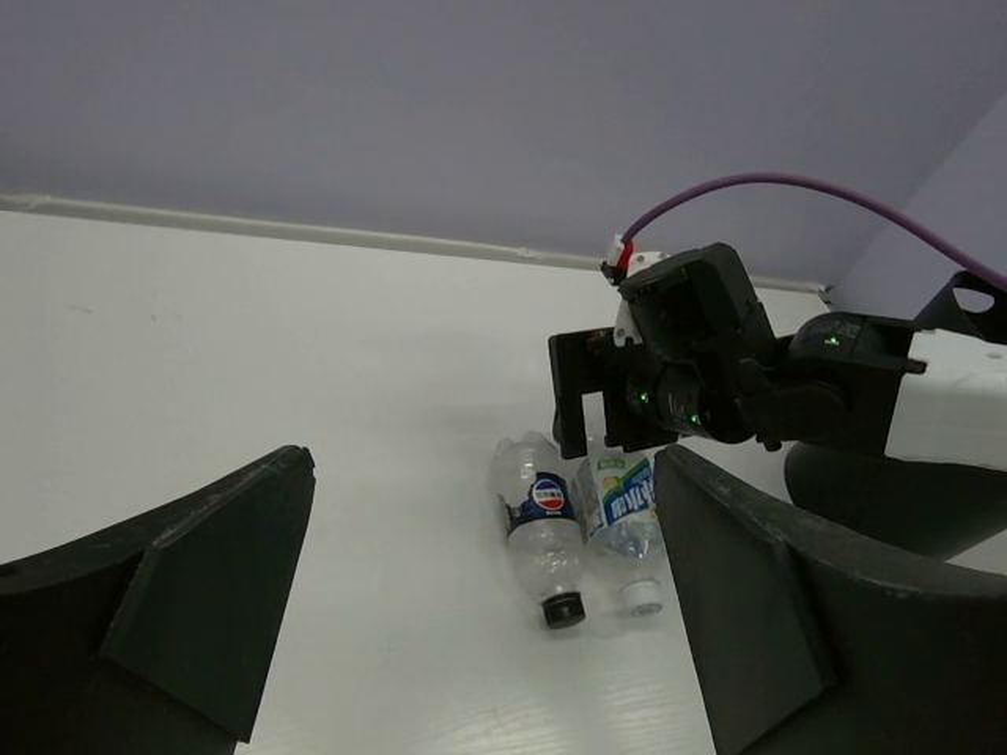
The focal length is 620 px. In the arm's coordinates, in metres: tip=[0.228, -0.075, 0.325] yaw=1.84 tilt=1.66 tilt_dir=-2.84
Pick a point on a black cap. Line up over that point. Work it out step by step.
Black cap: at (564, 609)
Going straight down, the gripper lands: below the picture
Offset right in the picture ≈ 0.132 m
Offset up in the picture ≈ 0.103 m
Picture right, in the arm's axes = (cos(yaw), sin(yaw)) = (cos(1.84), sin(1.84)) = (-0.266, 0.964)
Picture up, in the arm's axes = (-sin(yaw), cos(yaw)) = (-0.964, -0.266)
Move = offset right × picture right + offset up × picture up = 0.132 × (-0.266, 0.964) + 0.103 × (-0.964, -0.266) = (-0.134, 0.100) m
Target = tip + move = (0.228, -0.075) + (-0.134, 0.100) = (0.094, 0.025) m
Distance to move = √((-0.134)² + 0.100²) = 0.167 m
Lined up to begin with (within 0.02 m)? 0.167 ≥ 0.02, so no
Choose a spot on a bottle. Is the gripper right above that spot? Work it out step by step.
Bottle: at (526, 472)
Going straight down, the gripper lands: below the picture
Offset right in the picture ≈ 0.099 m
Offset up in the picture ≈ 0.203 m
Picture right, in the arm's axes = (cos(yaw), sin(yaw)) = (cos(1.84), sin(1.84)) = (-0.266, 0.964)
Picture up, in the arm's axes = (-sin(yaw), cos(yaw)) = (-0.964, -0.266)
Move = offset right × picture right + offset up × picture up = 0.099 × (-0.266, 0.964) + 0.203 × (-0.964, -0.266) = (-0.222, 0.041) m
Target = tip + move = (0.228, -0.075) + (-0.222, 0.041) = (0.006, -0.034) m
Distance to move = √((-0.222)² + 0.041²) = 0.226 m
Lined up (within 0.02 m)? 0.226 ≥ 0.02, so no
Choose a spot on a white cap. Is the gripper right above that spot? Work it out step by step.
White cap: at (641, 596)
Going straight down, the gripper lands: below the picture
Offset right in the picture ≈ 0.199 m
Offset up in the picture ≈ 0.124 m
Picture right, in the arm's axes = (cos(yaw), sin(yaw)) = (cos(1.84), sin(1.84)) = (-0.266, 0.964)
Picture up, in the arm's axes = (-sin(yaw), cos(yaw)) = (-0.964, -0.266)
Move = offset right × picture right + offset up × picture up = 0.199 × (-0.266, 0.964) + 0.124 × (-0.964, -0.266) = (-0.172, 0.159) m
Target = tip + move = (0.228, -0.075) + (-0.172, 0.159) = (0.056, 0.084) m
Distance to move = √((-0.172)² + 0.159²) = 0.234 m
Lined up (within 0.02 m)? 0.234 ≥ 0.02, so no
